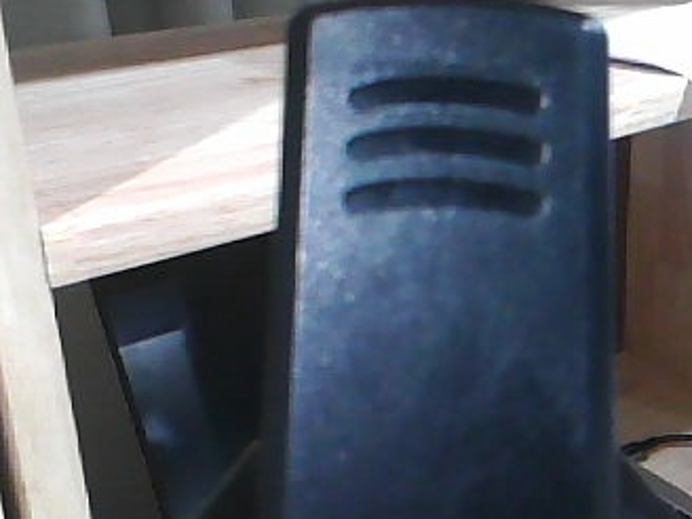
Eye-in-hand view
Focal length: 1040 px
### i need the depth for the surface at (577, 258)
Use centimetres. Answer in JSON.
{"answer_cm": 9.0}

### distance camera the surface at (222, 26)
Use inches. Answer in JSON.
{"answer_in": 23.1}

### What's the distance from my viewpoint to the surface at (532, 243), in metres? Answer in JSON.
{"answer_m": 0.090}

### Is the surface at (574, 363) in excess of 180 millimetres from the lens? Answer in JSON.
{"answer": false}

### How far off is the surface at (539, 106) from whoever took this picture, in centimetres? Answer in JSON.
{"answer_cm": 9.2}

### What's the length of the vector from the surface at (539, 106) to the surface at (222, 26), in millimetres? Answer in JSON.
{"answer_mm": 516}

